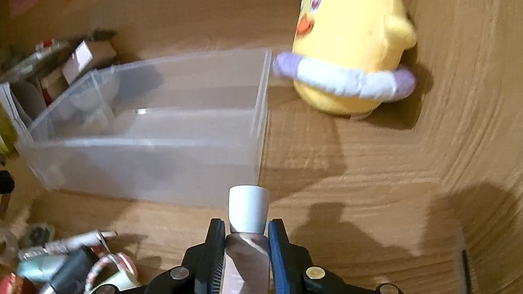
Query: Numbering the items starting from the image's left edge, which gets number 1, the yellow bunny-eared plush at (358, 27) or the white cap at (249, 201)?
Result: the white cap
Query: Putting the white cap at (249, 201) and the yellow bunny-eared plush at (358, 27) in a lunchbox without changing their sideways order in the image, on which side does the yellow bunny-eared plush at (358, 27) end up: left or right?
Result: right
